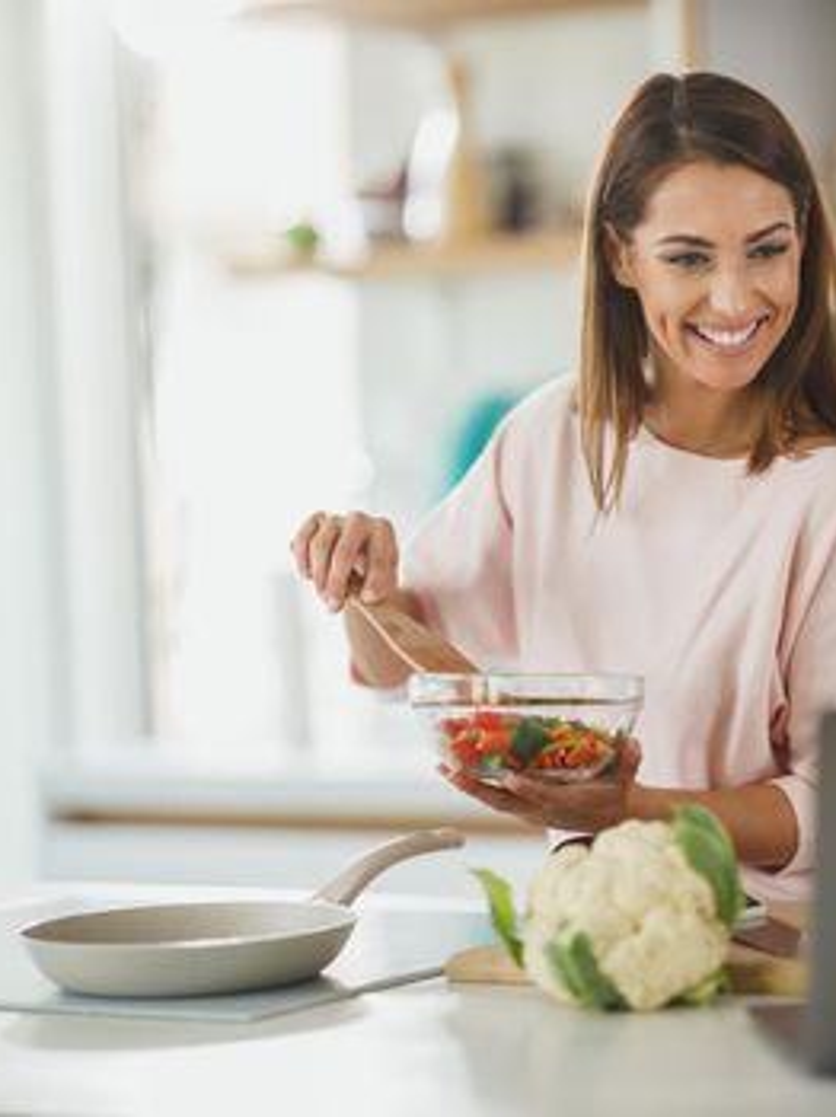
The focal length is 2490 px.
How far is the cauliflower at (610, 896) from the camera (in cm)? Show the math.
Edge pixels: (498, 942), (739, 866)
Physical span ≈ 16.0 cm
Apparent span = √((739 − 498)² + (942 − 866)²) = 253 px
Depth = focal length × physical span / apparent span = 2490 × 16.0 / 253 = 157.5 cm
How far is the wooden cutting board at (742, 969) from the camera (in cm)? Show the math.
Edge pixels: (449, 958), (804, 974)
Physical span ≈ 23.6 cm
Apparent span = √((804 − 449)² + (974 − 958)²) = 355 px
Depth = focal length × physical span / apparent span = 2490 × 23.6 / 355 = 165.5 cm
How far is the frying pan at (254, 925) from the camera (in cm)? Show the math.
Edge pixels: (24, 945), (465, 841)
Physical span ≈ 31.1 cm
Apparent span = √((465 − 24)² + (945 − 841)²) = 453 px
Depth = focal length × physical span / apparent span = 2490 × 31.1 / 453 = 170.9 cm
